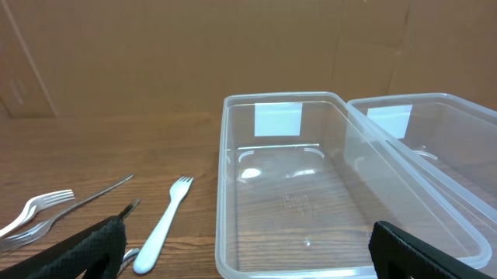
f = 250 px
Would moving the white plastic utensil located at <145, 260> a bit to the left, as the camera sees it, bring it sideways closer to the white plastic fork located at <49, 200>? yes
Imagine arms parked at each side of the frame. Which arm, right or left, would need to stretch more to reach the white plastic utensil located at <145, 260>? right
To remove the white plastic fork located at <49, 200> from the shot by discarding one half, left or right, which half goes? left
